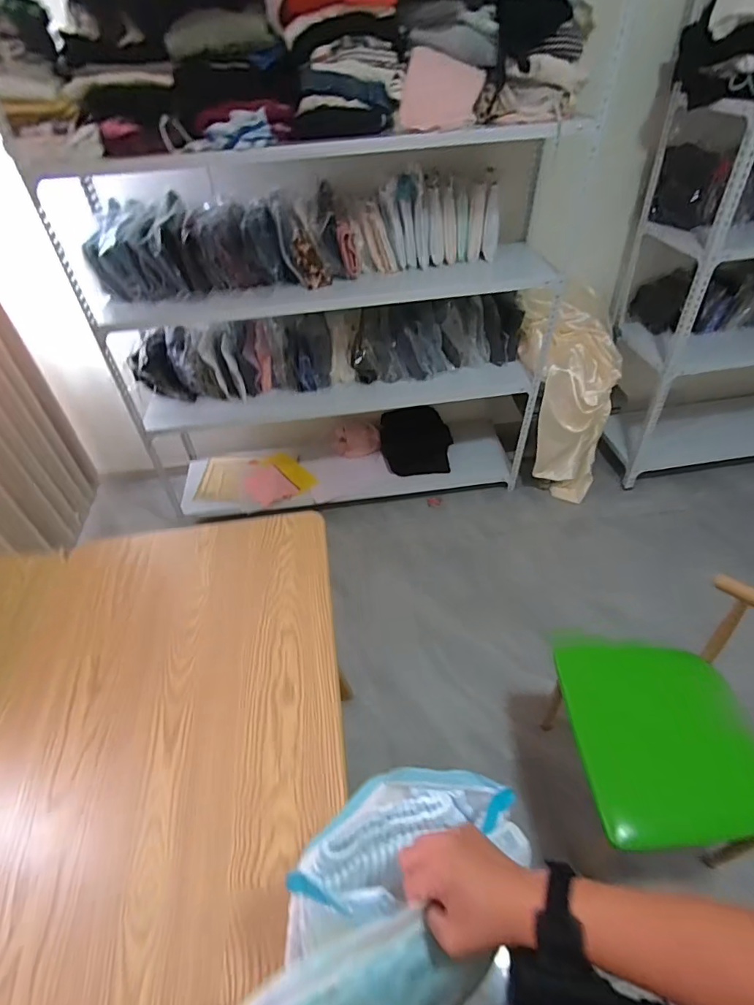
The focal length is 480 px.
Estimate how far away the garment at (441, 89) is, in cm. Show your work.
Edges: (427, 47), (407, 132)
Actual size ~ 22.7 cm
Apparent size = sqrt((427 - 407)**2 + (132 - 47)**2) = 87 px
Depth = focal length * actual size / apparent size = 480 * 22.7 / 87 = 125.2 cm
